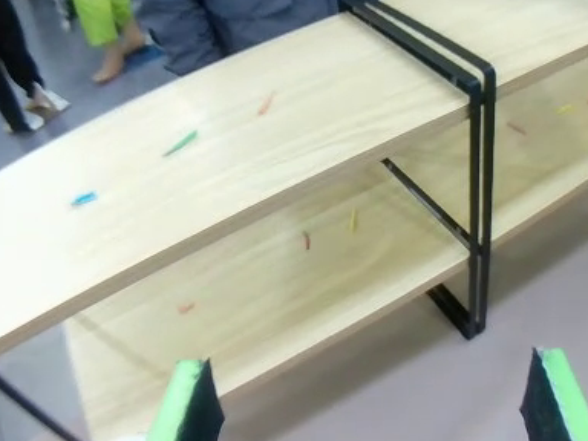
please estimate depth for pixel (587, 328)
Report lengths in inches.
approximately 23.2in
Who's farther from the camera here, pixel (49, 385) or pixel (369, 17)?
pixel (49, 385)
Would you say pixel (302, 389) is behind pixel (313, 340), depth-wise, from the camera's view? Reply YES or NO.
YES
Give me the range from the camera to pixel (60, 31). Report lengths in inches.
approximately 130.7in
